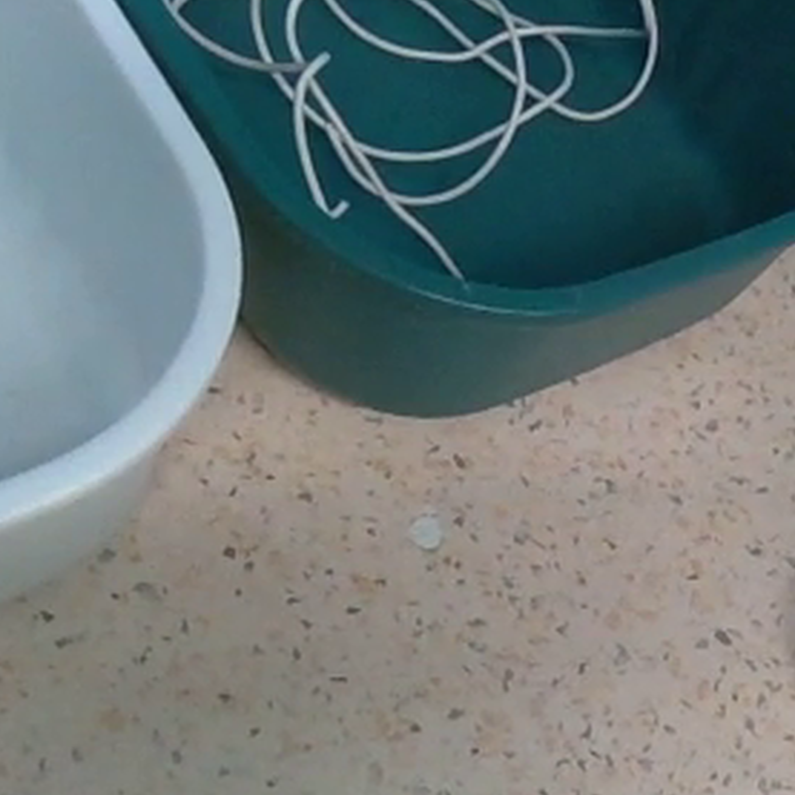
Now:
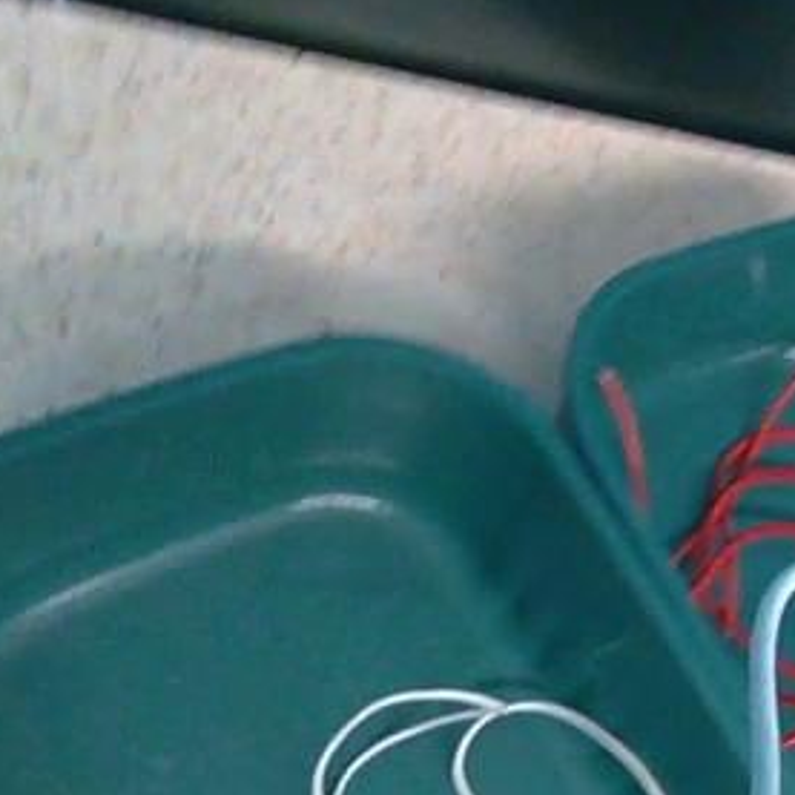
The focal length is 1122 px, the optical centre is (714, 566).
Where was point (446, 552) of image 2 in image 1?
out of view
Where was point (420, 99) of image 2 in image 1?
out of view
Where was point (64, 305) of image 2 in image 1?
out of view
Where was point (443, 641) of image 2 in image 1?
out of view
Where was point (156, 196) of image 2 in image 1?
out of view
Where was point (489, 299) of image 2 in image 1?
out of view
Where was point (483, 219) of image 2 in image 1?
out of view
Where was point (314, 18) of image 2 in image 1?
out of view
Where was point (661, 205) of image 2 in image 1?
out of view
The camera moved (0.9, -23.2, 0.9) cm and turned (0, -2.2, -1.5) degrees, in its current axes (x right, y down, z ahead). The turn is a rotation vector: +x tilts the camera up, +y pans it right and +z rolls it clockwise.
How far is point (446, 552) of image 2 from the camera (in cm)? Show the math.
In image 1: out of view, so can't triangulate
Estimated depth ≈ 31.7 cm
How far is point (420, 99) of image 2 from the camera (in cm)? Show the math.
In image 1: out of view, so can't triangulate
Estimated depth ≈ 38.2 cm
